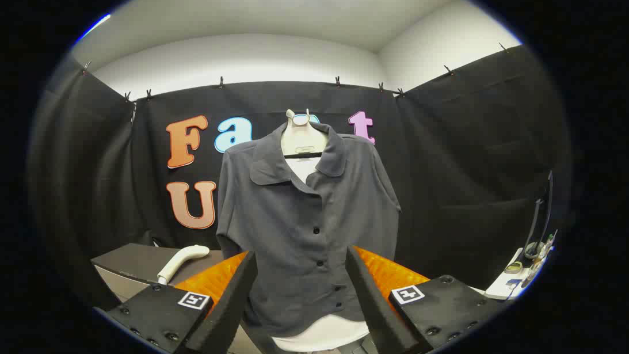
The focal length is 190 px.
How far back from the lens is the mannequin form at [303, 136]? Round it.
0.50 meters
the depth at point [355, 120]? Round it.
1.22 meters
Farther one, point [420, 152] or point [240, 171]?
point [420, 152]
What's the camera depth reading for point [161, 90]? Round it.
1.01 meters
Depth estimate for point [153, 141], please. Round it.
0.93 meters
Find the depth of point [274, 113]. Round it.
1.14 meters
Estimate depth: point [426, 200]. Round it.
1.20 meters
